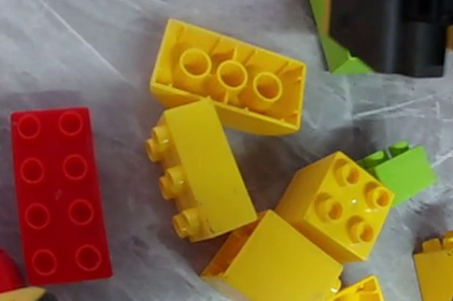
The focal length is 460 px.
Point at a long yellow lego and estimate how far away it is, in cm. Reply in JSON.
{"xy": [188, 143], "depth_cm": 15.9}
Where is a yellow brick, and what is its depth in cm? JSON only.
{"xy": [335, 202], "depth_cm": 16.1}
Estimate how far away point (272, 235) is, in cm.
15.7
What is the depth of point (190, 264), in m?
0.17
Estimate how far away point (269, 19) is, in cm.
23.1
